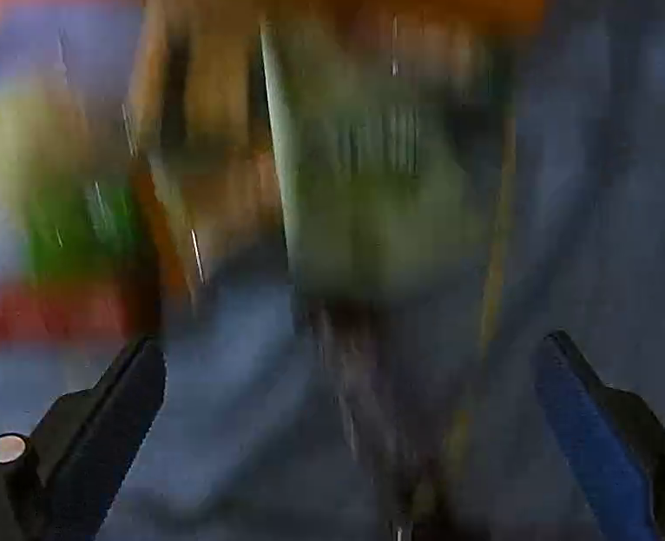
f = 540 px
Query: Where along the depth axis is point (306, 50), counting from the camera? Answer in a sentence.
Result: Seen from the camera, point (306, 50) lies at a depth of 19.2 centimeters.
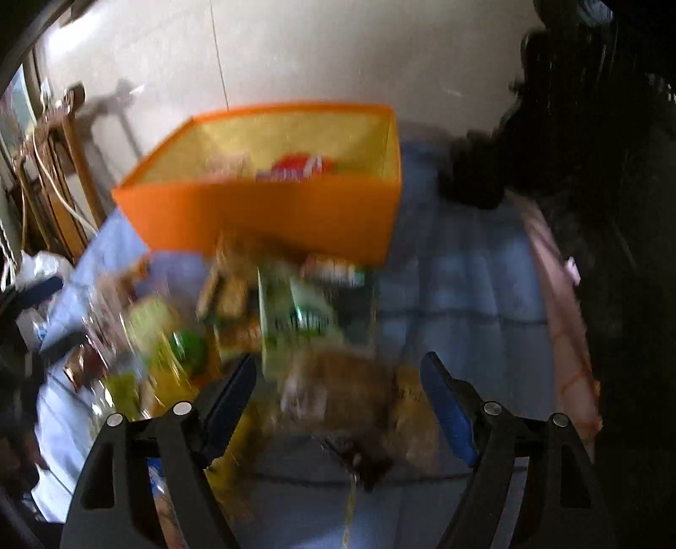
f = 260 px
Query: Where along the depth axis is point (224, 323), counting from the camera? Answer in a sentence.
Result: Seen from the camera, point (224, 323) lies at a depth of 22.4 centimeters.
